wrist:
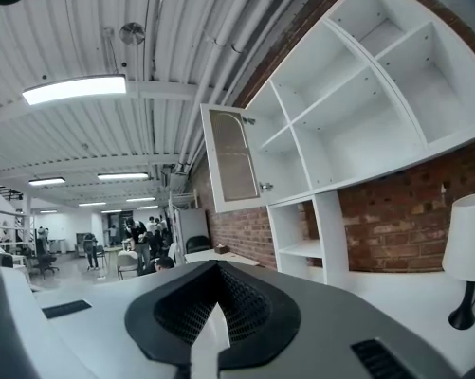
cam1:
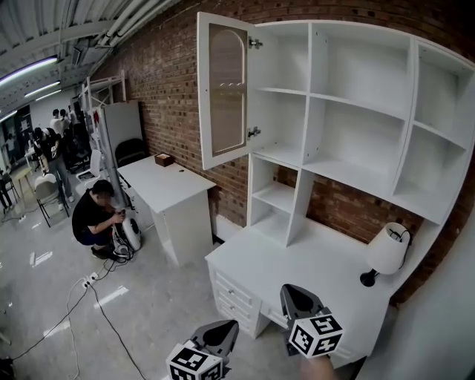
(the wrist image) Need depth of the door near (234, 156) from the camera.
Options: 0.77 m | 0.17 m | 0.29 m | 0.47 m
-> 0.77 m
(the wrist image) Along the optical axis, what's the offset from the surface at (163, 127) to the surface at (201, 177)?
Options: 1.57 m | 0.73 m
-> 0.73 m
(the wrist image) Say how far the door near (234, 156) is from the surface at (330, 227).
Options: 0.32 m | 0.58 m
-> 0.58 m
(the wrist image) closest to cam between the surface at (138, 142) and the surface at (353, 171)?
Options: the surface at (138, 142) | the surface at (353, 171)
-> the surface at (353, 171)
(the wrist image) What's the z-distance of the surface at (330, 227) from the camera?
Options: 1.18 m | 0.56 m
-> 0.56 m
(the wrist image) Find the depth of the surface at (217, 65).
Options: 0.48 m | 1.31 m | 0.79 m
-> 1.31 m
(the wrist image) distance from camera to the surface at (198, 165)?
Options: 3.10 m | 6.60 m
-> 3.10 m
